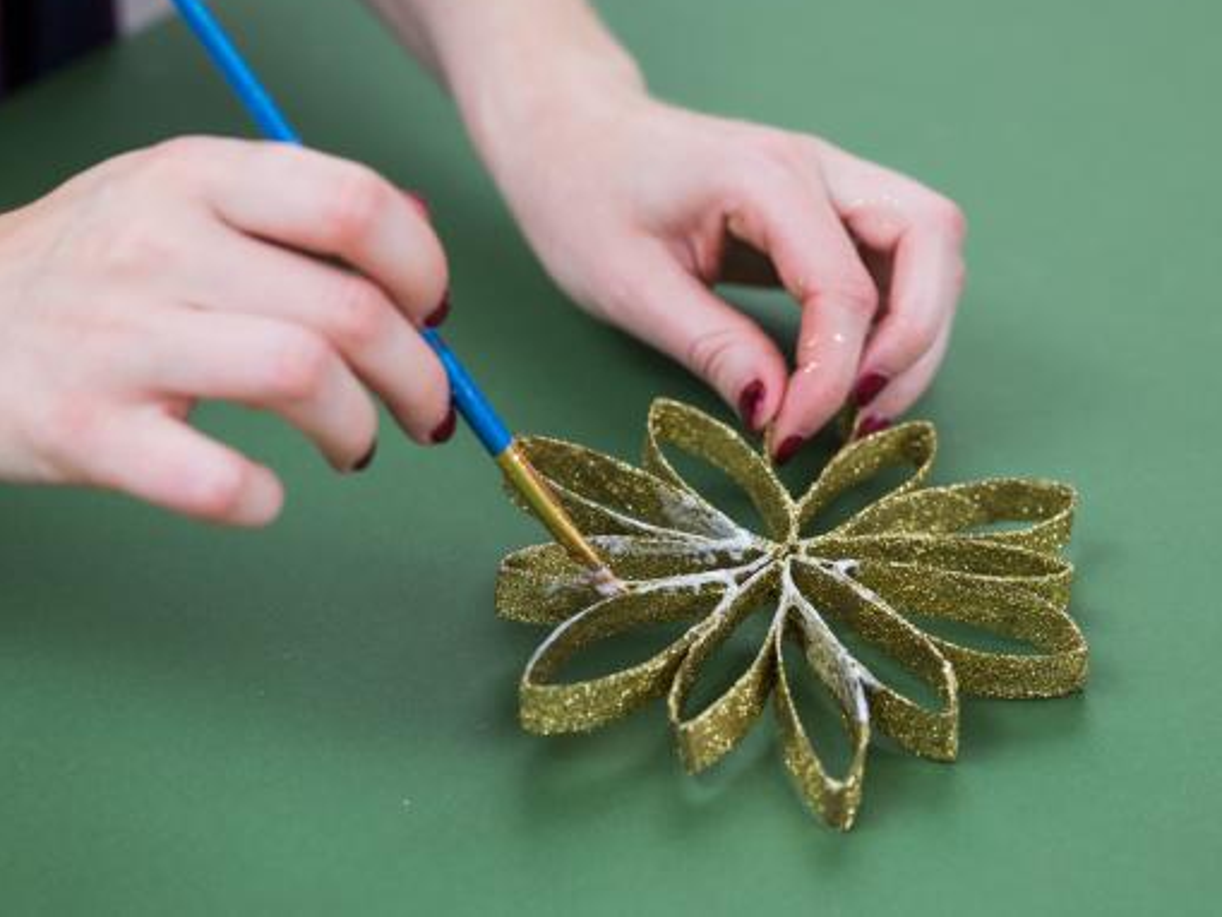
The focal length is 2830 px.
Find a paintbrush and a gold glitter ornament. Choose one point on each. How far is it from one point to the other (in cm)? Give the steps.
Paintbrush: pixel (440, 349), depth ≈ 63.0 cm
Gold glitter ornament: pixel (800, 596), depth ≈ 64.0 cm
Difference in the image plane ≈ 9.8 cm
Depth difference = 64.0 − 63.0 = 1.0 cm
Straight-line distance = √(difference in the image plane² + depth difference²) = √(9.8² + 1.0²) = 9.9 cm
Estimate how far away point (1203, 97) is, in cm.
86.3
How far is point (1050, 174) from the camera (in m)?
0.82
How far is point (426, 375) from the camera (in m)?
0.61
